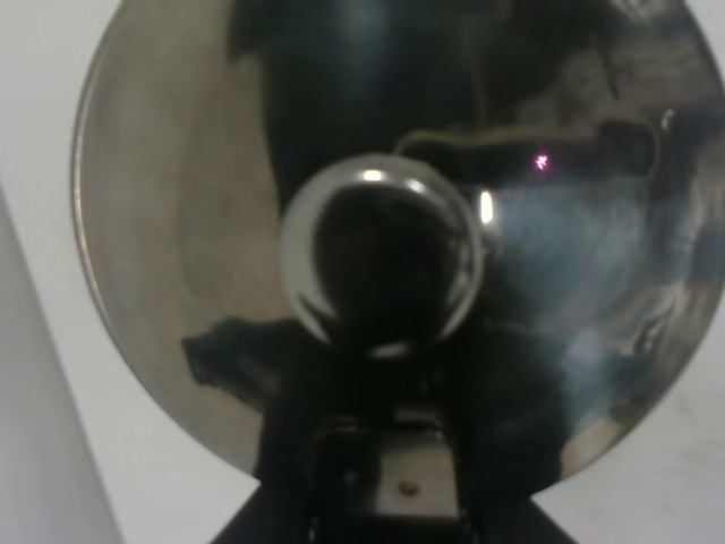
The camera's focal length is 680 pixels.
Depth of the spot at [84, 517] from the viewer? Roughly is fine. 0.39 meters
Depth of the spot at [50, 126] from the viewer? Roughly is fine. 0.31 meters
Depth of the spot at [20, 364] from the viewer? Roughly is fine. 0.37 meters
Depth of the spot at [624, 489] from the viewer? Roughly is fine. 0.22 meters
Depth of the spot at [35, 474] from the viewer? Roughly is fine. 0.37 meters
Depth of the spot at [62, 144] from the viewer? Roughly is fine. 0.31 meters
